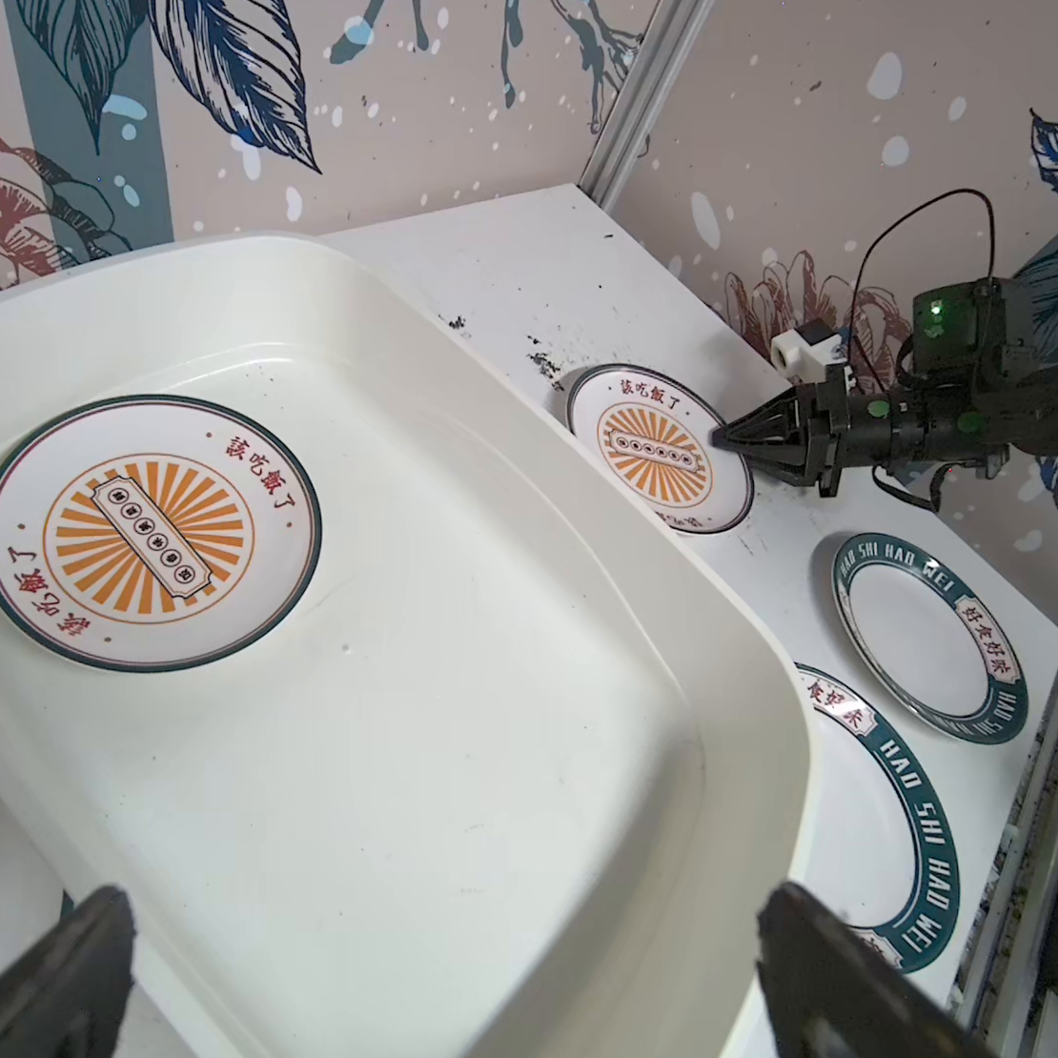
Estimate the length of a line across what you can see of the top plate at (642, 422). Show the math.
Real size ≈ 18.7 cm
Opposite edges: (586, 371), (745, 516)
Apparent size = √((745 − 586)² + (516 − 371)²) = 215 px
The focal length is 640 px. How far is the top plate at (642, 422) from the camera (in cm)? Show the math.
Depth = focal length × real size ÷ apparent size = 640 × 18.7 ÷ 215 = 55.7 cm
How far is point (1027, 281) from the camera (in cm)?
58.2
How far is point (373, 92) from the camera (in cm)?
55.3
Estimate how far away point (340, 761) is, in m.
0.347
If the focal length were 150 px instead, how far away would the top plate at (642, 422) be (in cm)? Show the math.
Depth = focal length × real size ÷ apparent size = 150 × 18.7 ÷ 215 = 13.0 cm
